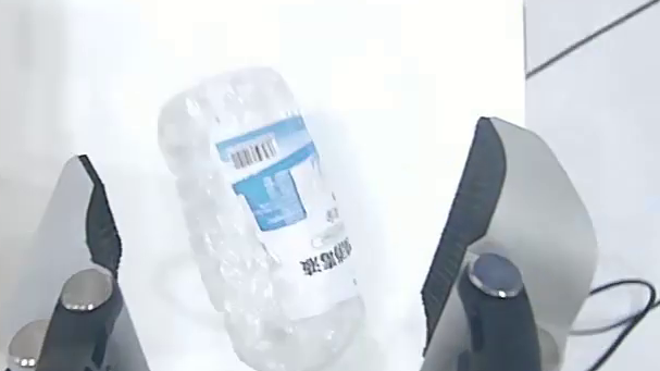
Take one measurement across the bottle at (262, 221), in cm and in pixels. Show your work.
Actual span: about 14.5 cm
Edges: (209, 78), (316, 368)
Span in pixels = sqrt((316 - 209)^2 + (368 - 78)^2) = 309 px
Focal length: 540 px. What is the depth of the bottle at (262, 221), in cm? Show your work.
Depth = focal length * actual span / span in pixels = 540 * 14.5 / 309 = 25.3 cm
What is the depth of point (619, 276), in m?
0.821
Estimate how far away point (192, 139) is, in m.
0.241
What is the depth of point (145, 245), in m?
0.299
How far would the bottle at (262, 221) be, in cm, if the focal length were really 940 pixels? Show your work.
Depth = focal length * actual span / span in pixels = 940 * 14.5 / 309 = 44.1 cm
